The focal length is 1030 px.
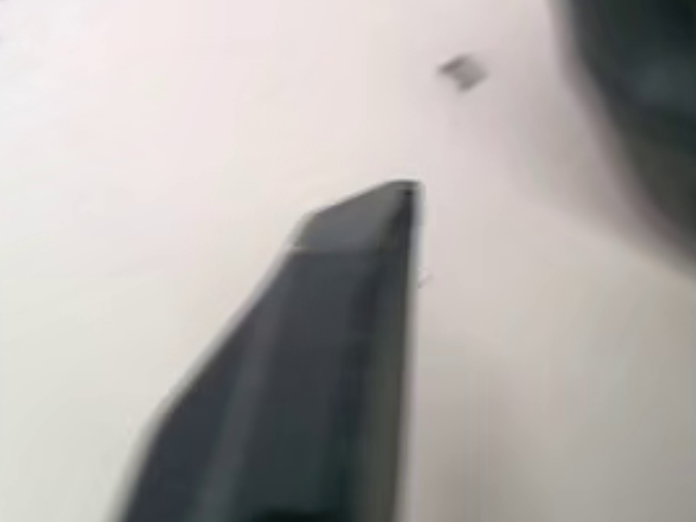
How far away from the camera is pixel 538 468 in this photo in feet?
0.324

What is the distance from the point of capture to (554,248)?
0.130 m

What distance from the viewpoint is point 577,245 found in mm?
129

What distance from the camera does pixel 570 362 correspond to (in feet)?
0.365

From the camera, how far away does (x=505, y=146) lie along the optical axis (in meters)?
0.148

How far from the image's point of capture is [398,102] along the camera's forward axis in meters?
0.166

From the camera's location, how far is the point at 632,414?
100 mm

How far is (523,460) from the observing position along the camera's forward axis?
10.0cm
